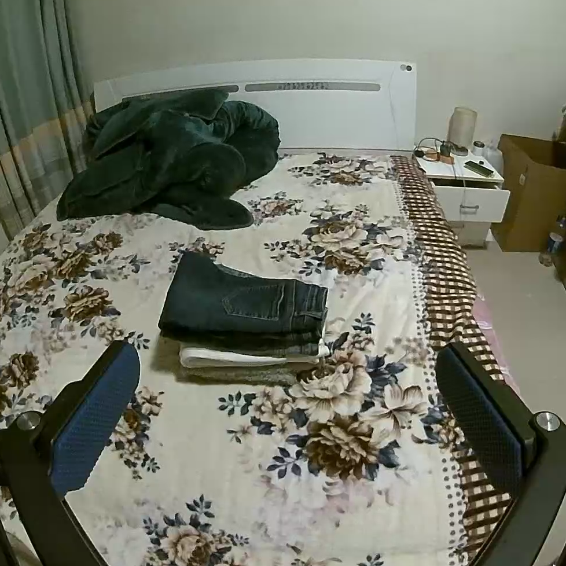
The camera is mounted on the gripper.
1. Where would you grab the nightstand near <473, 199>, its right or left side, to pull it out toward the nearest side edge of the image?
right
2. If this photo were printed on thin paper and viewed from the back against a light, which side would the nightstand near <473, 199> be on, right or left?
left
